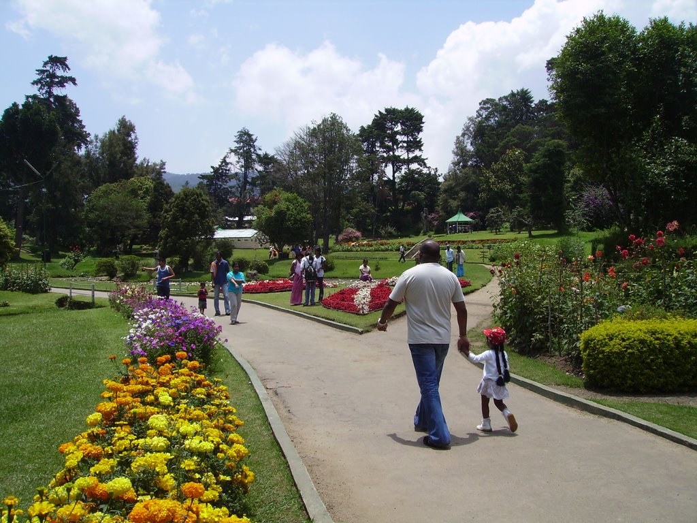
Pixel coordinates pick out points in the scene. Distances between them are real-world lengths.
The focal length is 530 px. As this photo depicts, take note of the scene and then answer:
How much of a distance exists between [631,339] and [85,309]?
1669 centimetres

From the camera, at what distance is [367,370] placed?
8.91 metres

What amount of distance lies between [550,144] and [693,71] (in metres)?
24.8

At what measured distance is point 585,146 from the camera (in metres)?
21.4

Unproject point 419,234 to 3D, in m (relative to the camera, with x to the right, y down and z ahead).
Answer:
(8.89, -3.36, 66.50)

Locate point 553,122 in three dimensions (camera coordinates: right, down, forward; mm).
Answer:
(26630, -17974, 69062)

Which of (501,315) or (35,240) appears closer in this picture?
(501,315)

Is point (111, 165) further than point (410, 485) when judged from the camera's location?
Yes

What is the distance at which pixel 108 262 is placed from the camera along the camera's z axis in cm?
3631

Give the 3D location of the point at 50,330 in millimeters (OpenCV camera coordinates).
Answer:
(-6962, 1611, 12414)

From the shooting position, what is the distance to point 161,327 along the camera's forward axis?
26.9ft

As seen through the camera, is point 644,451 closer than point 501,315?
Yes

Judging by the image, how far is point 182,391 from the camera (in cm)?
533

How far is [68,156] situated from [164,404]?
6045 centimetres

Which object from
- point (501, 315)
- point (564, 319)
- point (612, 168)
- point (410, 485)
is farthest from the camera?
point (612, 168)

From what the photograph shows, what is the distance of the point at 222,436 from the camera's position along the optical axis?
4234 mm

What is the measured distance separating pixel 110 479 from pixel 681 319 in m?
7.70

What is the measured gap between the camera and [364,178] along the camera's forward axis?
5762cm

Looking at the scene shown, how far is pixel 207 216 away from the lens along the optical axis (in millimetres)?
38531

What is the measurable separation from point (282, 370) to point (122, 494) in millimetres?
5846

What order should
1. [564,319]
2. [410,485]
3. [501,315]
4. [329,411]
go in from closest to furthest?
[410,485] < [329,411] < [564,319] < [501,315]

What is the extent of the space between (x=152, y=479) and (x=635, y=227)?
69.6 feet

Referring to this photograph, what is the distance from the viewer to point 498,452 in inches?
201
